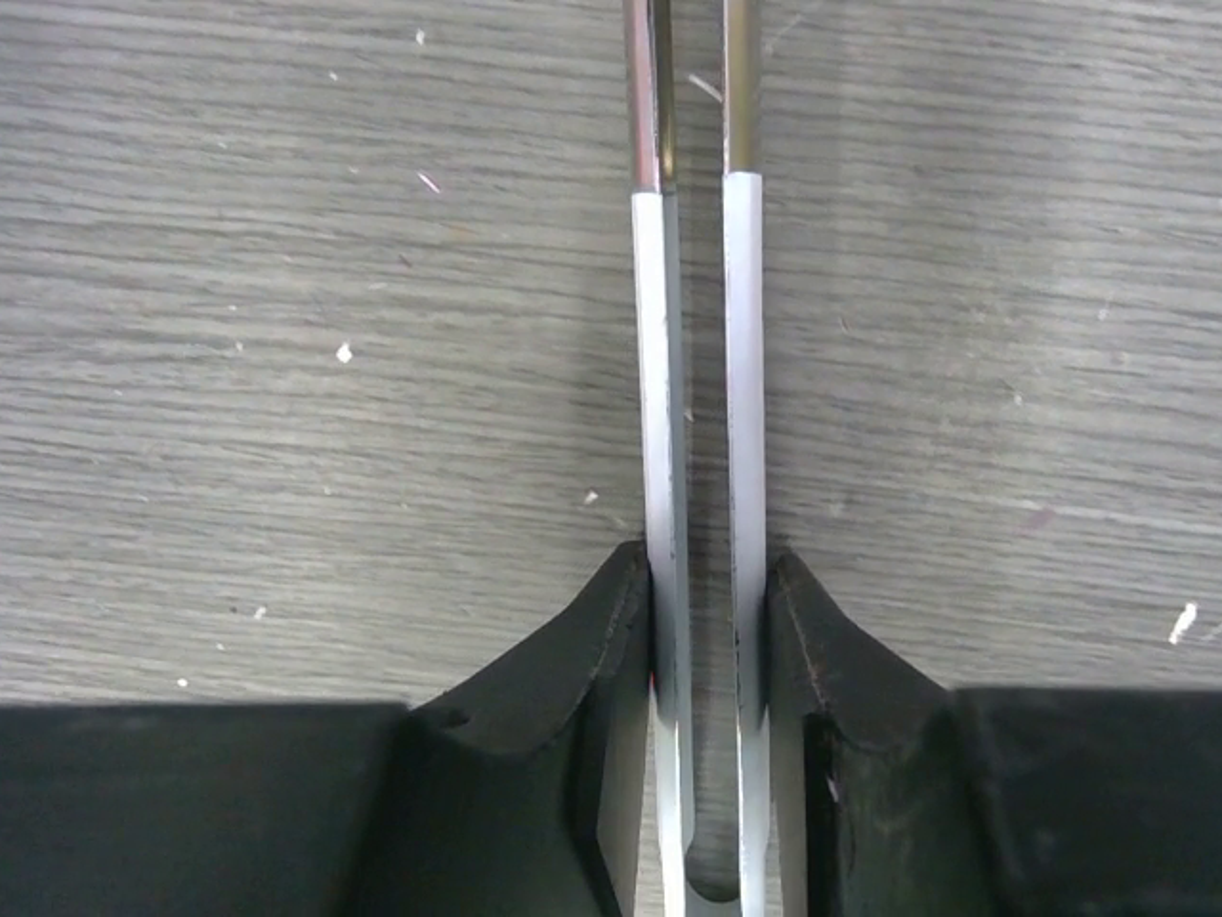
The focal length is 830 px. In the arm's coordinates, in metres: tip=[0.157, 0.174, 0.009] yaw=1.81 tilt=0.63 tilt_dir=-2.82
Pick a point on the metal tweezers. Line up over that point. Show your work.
Metal tweezers: pixel (665, 440)
Where the gripper would land: (709, 564)
Offset right in the picture ≈ -0.007 m
Offset up in the picture ≈ 0.023 m
Picture right, in the arm's axes = (cos(yaw), sin(yaw)) = (cos(1.81), sin(1.81)) = (-0.237, 0.972)
Picture up, in the arm's axes = (-sin(yaw), cos(yaw)) = (-0.972, -0.237)
Move = offset right * picture right + offset up * picture up = -0.007 * (-0.237, 0.972) + 0.023 * (-0.972, -0.237) = (-0.021, -0.012) m
Goal = tip + move = (0.157, 0.174) + (-0.021, -0.012) = (0.136, 0.162) m
Distance to move = sqrt((-0.021)^2 + (-0.012)^2) = 0.024 m
Lined up before the move (within 0.02 m)? 0.024 >= 0.02, so no
